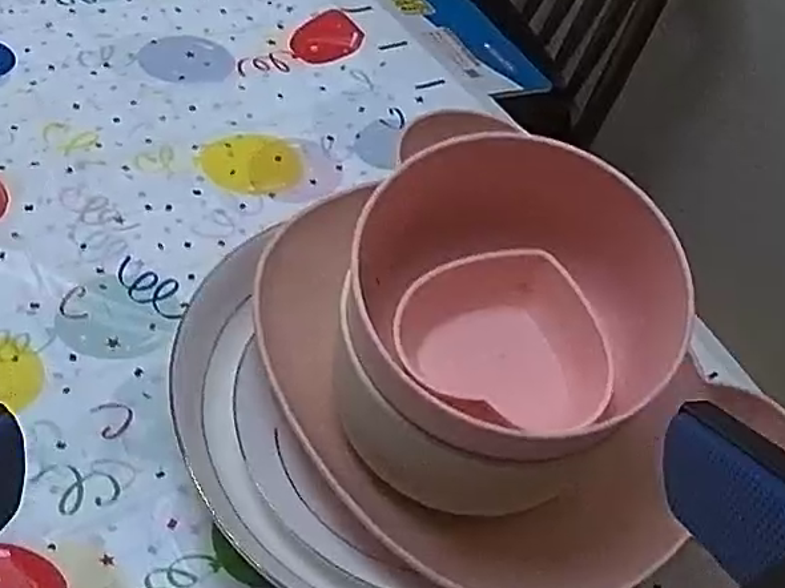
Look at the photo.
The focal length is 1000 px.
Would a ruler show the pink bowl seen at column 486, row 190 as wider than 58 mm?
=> yes
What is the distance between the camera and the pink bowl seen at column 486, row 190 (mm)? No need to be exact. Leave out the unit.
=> 339
